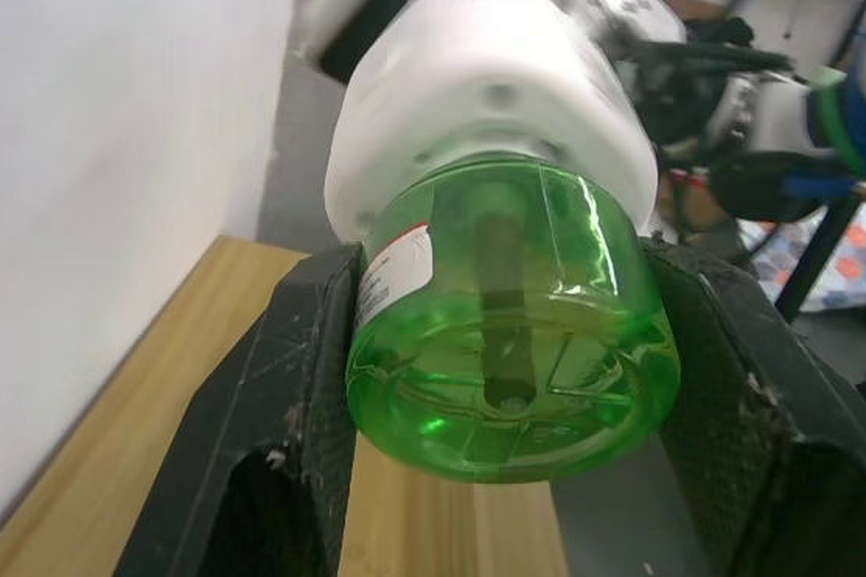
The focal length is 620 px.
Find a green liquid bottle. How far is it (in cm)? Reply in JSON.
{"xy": [513, 356], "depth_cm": 7.0}
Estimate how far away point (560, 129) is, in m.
0.094
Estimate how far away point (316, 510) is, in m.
0.061
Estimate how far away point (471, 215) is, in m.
0.076
